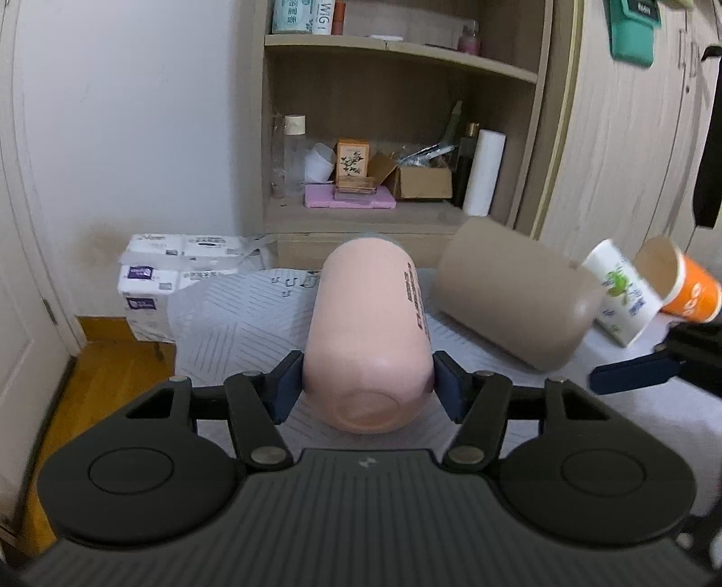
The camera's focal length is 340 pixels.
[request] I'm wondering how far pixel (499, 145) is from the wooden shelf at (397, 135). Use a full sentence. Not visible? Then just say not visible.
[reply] A straight line from the wooden shelf at (397, 135) to pixel (499, 145) would be 10.4 in long.
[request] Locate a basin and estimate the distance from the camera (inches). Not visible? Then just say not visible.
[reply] not visible
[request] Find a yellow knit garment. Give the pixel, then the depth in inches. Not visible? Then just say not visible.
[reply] not visible
